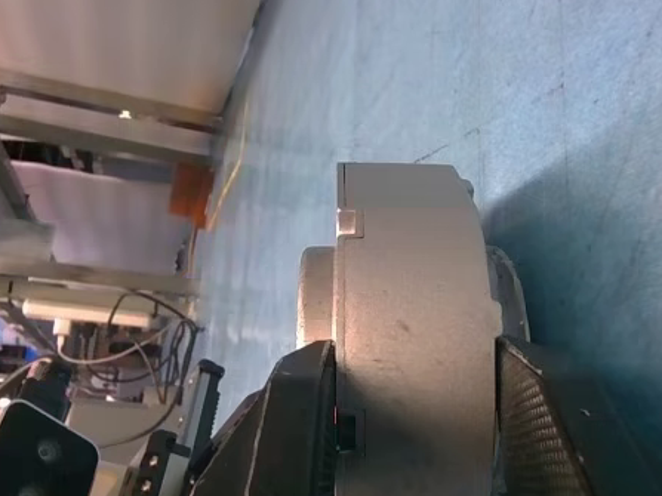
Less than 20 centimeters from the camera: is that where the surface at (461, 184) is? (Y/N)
Y
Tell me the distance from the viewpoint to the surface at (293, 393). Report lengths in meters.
0.076 meters
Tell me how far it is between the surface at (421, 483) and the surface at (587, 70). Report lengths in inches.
4.0 inches
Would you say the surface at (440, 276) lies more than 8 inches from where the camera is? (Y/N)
N
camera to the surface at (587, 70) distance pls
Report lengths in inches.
5.3 inches
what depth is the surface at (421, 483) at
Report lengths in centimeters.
9.0 centimeters
